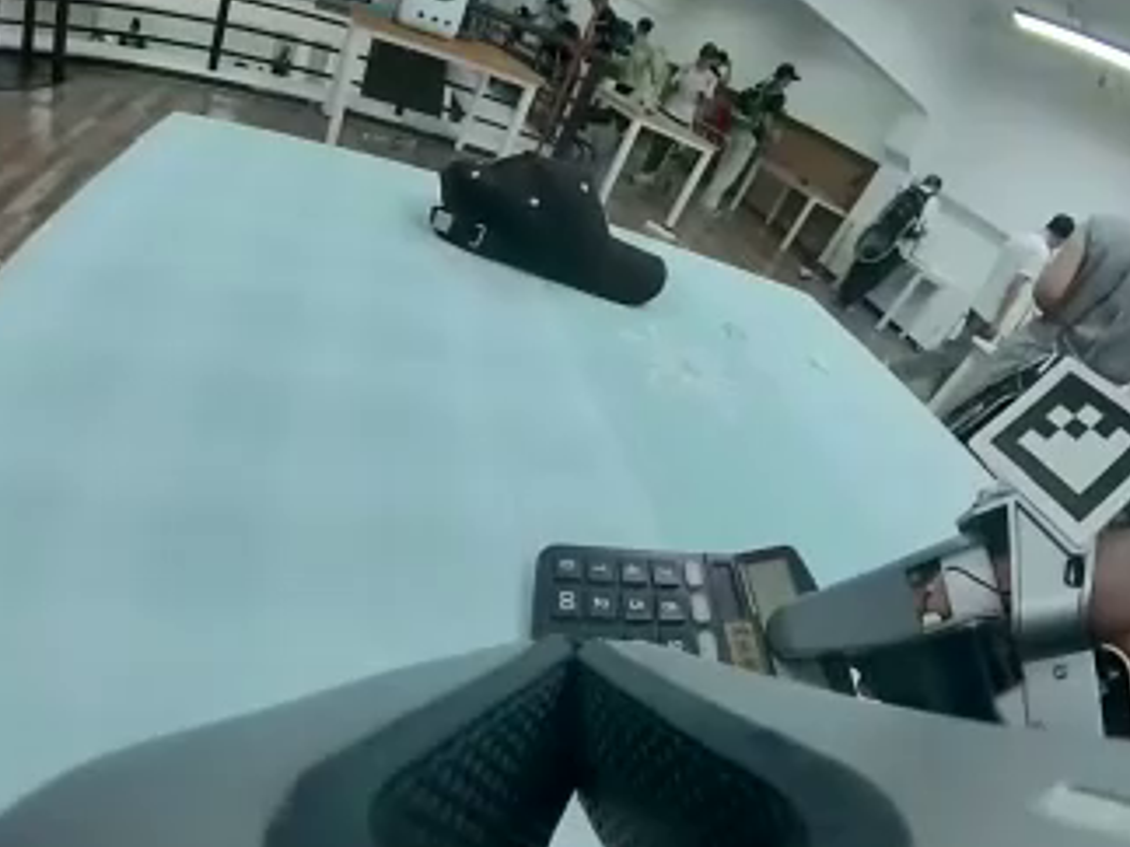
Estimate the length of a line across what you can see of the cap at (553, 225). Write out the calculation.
Real span ≈ 13.3 cm
Opposite edges: (537, 273), (576, 161)
Apparent span = sqrt((576 - 537)^2 + (273 - 161)^2) = 119 px
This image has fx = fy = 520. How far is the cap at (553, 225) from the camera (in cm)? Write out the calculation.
Distance from the camera = focal length * real span / apparent span = 520 * 13.3 / 119 = 58.1 cm
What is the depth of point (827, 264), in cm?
545.4
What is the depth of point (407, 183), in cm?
63.2
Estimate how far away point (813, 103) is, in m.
5.120
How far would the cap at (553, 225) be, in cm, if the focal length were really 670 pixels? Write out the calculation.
Distance from the camera = focal length * real span / apparent span = 670 * 13.3 / 119 = 74.9 cm
